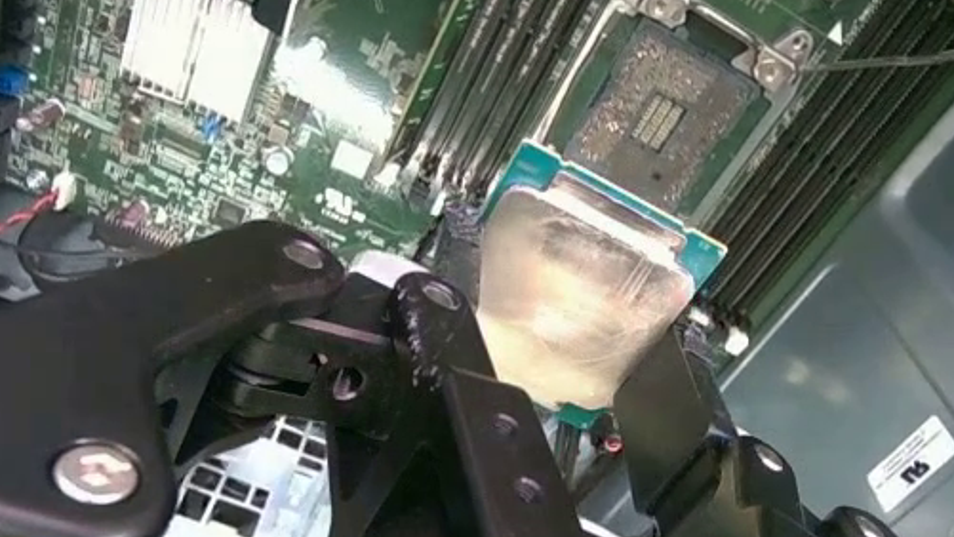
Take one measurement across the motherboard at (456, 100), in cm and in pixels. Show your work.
Physical size ≈ 33.4 cm
Edge pixels: (18, 100), (928, 100)
Size in the image = 928 - 18 = 910 px
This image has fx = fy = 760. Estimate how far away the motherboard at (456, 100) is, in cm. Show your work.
Distance from the camera = focal length * physical size / size in the image = 760 * 33.4 / 910 = 27.9 cm
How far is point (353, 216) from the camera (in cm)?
30.4
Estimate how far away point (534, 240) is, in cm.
13.8
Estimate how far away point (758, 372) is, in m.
0.32
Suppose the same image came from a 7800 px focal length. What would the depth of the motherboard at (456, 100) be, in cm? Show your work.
Distance from the camera = focal length * physical size / size in the image = 7800 * 33.4 / 910 = 286.3 cm
